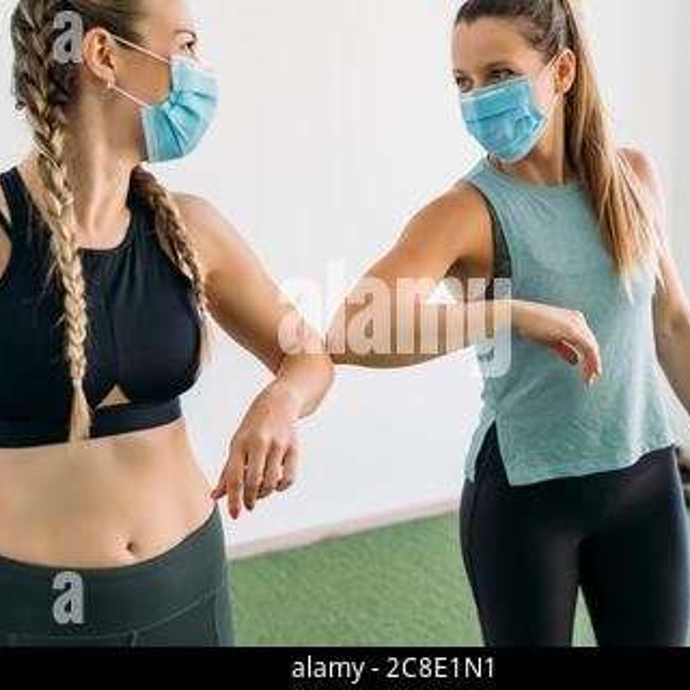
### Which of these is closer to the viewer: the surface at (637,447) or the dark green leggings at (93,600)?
the dark green leggings at (93,600)

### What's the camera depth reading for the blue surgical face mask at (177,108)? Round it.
1.9 m

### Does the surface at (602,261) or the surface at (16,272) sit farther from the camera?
the surface at (602,261)

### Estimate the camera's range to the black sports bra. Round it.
1.8 m

